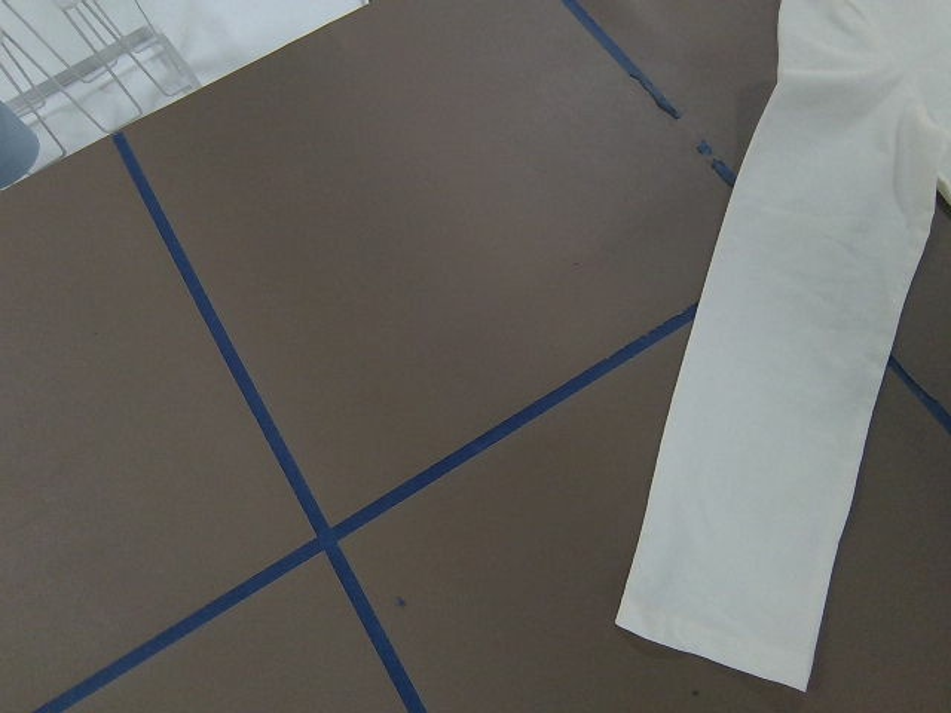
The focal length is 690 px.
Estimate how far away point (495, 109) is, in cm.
58.0
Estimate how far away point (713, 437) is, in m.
0.477
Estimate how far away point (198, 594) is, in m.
0.462
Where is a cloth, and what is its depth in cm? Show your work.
Pixel: (826, 223)
Opposite edges: (702, 297), (889, 349)
Size in pixels = sqrt((889 - 702)^2 + (349 - 297)^2) = 194 px
Actual size: about 13.5 cm
Depth = focal length * actual size / size in pixels = 690 * 13.5 / 194 = 48.0 cm
